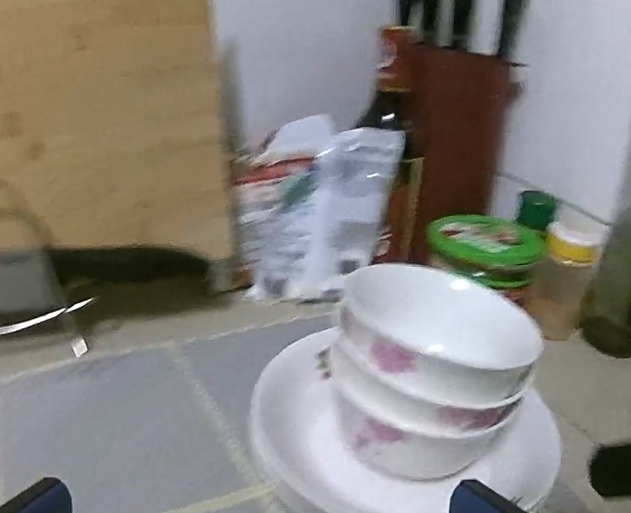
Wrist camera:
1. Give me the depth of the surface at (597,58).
473 mm.
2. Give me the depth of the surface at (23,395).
354 mm.
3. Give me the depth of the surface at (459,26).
561 mm.
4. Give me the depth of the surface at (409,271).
335 mm.
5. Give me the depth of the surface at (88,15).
392 mm.
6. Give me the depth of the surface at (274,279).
497 mm.
